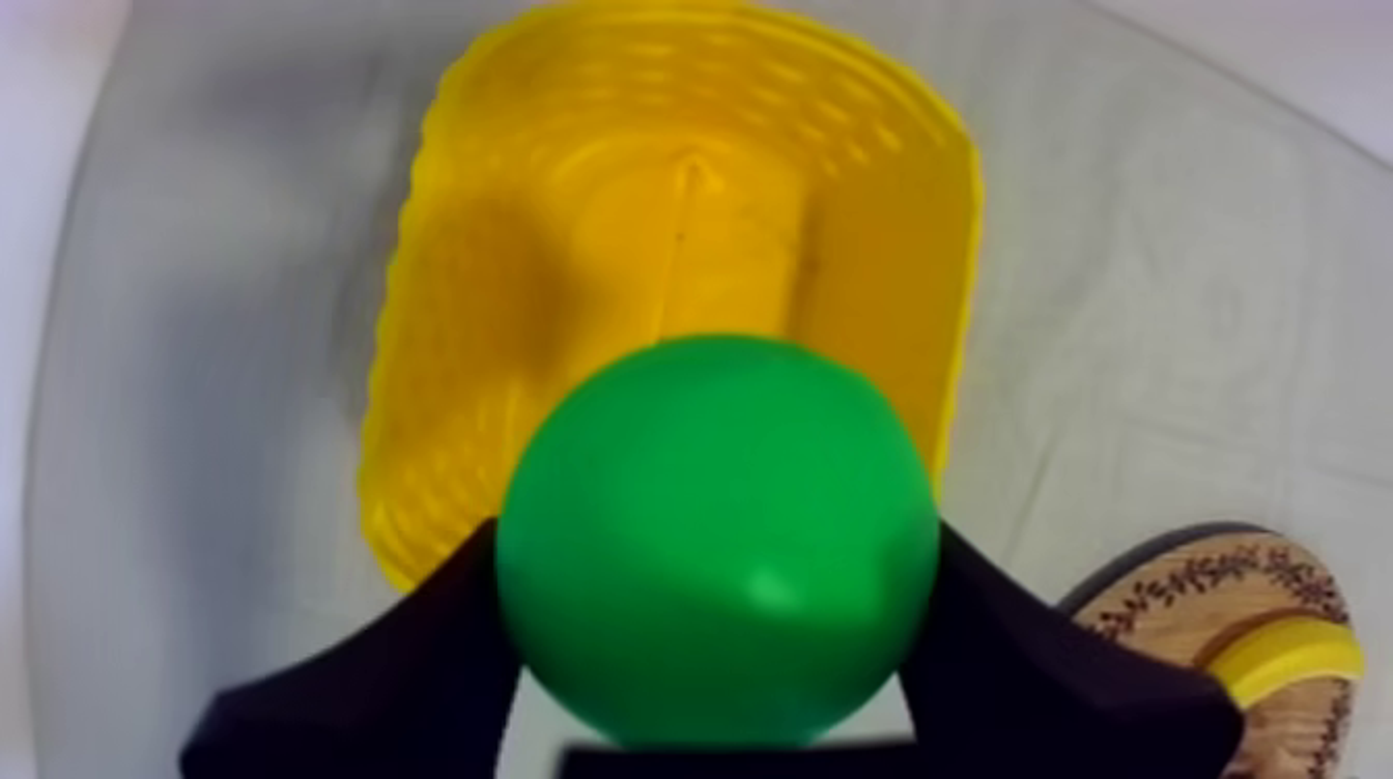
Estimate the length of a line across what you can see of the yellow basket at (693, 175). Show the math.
Actual span ≈ 19.4 cm
Edge pixels: (391, 271), (960, 348)
Span in the image = sqrt((960 - 391)^2 + (348 - 271)^2) = 574 px
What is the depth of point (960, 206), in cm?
26.4
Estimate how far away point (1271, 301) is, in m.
0.387
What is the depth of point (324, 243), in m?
0.351
